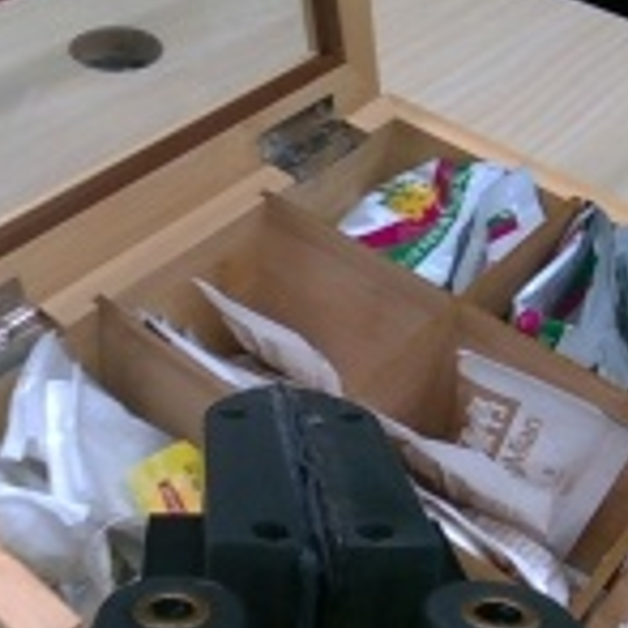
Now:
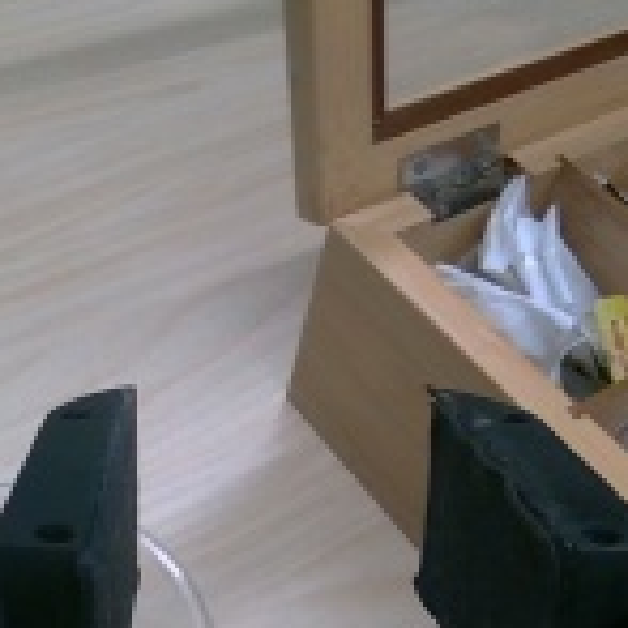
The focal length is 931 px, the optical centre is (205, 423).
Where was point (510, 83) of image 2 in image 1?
[18, 233]
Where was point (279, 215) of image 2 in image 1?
out of view
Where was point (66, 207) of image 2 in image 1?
out of view
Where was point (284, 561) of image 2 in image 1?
out of view
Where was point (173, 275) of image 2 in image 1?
out of view
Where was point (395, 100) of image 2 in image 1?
out of view
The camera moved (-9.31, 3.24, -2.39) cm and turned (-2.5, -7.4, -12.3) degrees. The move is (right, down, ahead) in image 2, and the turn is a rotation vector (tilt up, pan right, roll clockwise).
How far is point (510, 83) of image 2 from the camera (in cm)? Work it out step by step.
In image 1: (18, 233)
Lens distortion: small
Corrected for the turn = (18, 233) rotated by (2.5, 7.4, 12.3) degrees = (187, 171)
Parallax in x = 187 - 510 = -323 px
Pixels from centre = 187 - 205 = -18 px
Depth = (focal length · move right - pixels from centre · move ahead) / parallax = (931 · (-9.31) - (-18) · (-2.39)) / (-323) = (-8667.61 - 43.02) / (-323) = -8710.63 / (-323) = 27.0 cm
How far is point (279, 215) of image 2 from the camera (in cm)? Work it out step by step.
In image 1: out of view, so can't triangulate
Estimated depth ≈ 36.3 cm
